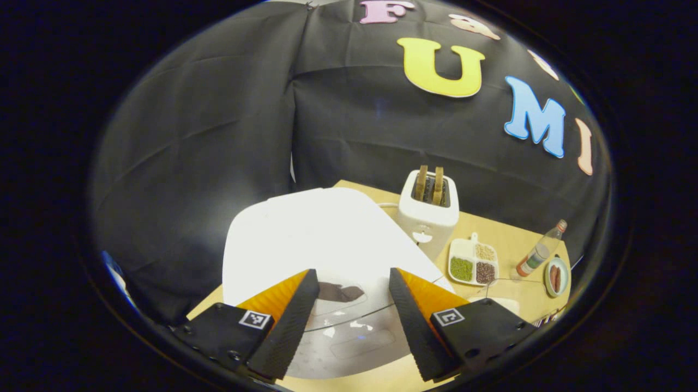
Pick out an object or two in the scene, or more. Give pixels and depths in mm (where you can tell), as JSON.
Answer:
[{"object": "small bottle", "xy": [540, 250]}, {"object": "white toaster", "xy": [428, 212], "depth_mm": 337}, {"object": "white rice cooker", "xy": [327, 239], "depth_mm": 220}]

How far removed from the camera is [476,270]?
1.141ft

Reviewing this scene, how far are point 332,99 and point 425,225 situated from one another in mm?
697

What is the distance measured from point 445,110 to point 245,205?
38.29 inches

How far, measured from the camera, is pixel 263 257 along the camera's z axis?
7.34 inches

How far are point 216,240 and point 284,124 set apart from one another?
0.714 meters

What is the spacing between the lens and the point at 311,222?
24.7 centimetres

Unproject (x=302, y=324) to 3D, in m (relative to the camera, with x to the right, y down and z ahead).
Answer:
(-0.031, 0.095, 0.083)

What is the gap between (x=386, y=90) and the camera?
0.554 meters

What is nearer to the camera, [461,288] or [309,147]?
[461,288]

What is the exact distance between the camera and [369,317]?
120 mm

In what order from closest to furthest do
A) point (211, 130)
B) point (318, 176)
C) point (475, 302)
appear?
point (475, 302) < point (211, 130) < point (318, 176)

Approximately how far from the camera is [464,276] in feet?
1.125

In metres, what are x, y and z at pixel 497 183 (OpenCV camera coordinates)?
(0.620, -0.073, 0.528)

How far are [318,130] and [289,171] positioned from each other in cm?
28.2

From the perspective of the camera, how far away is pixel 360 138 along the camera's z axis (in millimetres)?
717

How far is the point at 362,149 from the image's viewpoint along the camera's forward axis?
74.4cm

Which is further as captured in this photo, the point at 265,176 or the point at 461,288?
the point at 265,176
